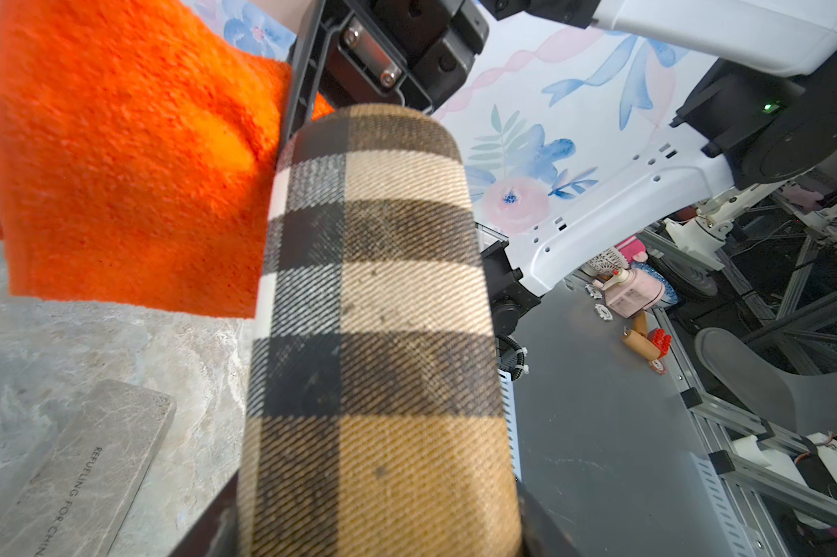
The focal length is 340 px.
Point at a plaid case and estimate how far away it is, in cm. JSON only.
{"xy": [376, 479], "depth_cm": 6.5}
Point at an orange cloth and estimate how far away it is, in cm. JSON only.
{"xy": [120, 161], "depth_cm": 9.5}
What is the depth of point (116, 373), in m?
0.324
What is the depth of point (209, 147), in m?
0.105
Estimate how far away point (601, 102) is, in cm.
55.4
